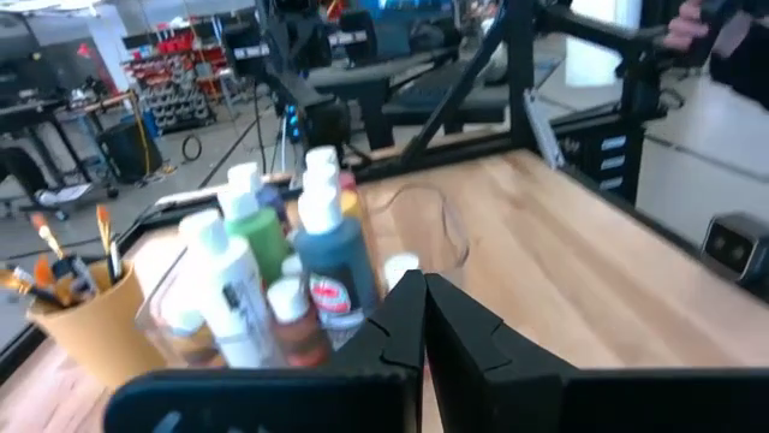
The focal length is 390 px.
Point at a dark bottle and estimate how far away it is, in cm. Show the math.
Location: (300, 336)
Edge pixels: (274, 332), (318, 314)
Apparent size = sqrt((318 - 274)^2 + (332 - 314)^2) = 48 px
True size ≈ 3.4 cm
Distance from the camera = focal length * true size / apparent size = 390 * 3.4 / 48 = 27.6 cm
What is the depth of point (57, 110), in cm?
359.0
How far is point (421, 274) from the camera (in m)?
0.104
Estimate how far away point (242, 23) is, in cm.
49.8
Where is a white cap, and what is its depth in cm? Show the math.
Location: (286, 295)
Edge pixels: (279, 279), (296, 319)
Apparent size = sqrt((296 - 279)^2 + (319 - 279)^2) = 43 px
True size ≈ 3.2 cm
Distance from the camera = focal length * true size / apparent size = 390 * 3.2 / 43 = 29.0 cm
